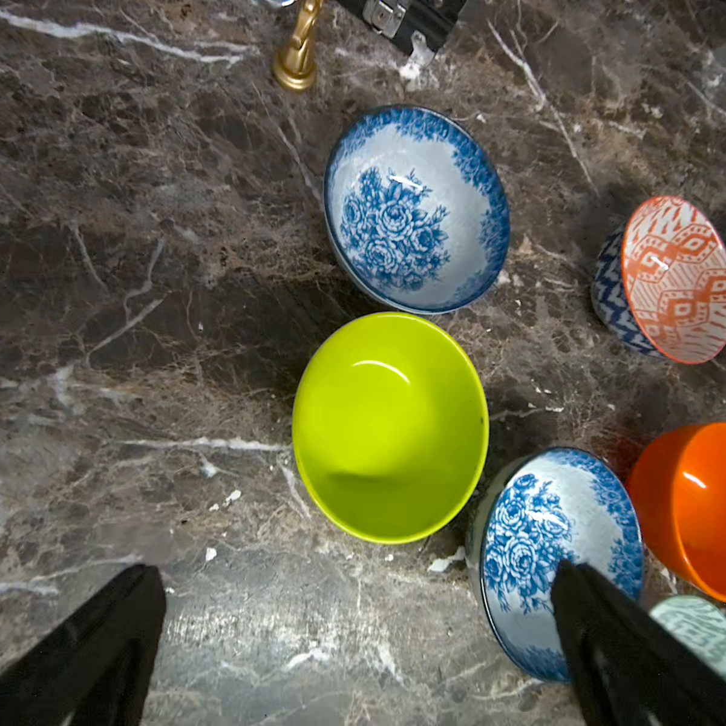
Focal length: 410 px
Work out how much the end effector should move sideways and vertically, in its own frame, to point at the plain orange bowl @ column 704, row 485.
The in-plane displacement from the gripper axis to the plain orange bowl @ column 704, row 485 amounts to 27.4 centimeters to the right and 14.4 centimeters down.

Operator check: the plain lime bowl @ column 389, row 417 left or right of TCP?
Going by the photo, right.

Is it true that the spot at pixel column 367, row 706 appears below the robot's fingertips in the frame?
Yes.

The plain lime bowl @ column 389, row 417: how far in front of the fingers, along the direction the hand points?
The plain lime bowl @ column 389, row 417 is 15.1 centimeters ahead.

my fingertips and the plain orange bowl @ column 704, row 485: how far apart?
It's 35.7 centimeters.

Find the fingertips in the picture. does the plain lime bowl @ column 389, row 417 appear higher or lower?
In the picture, the plain lime bowl @ column 389, row 417 appears higher than the fingertips.

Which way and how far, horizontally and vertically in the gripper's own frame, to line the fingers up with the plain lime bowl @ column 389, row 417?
The sideways and vertical offset from the gripper's axis to the plain lime bowl @ column 389, row 417 is 2.1 centimeters to the right and 6.3 centimeters down.

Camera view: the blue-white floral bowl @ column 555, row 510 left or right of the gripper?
Right, judging by the image.

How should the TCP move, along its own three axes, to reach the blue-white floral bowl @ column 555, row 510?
Move 13.8 centimeters to the right, 13.2 centimeters down and 14.4 centimeters forward.

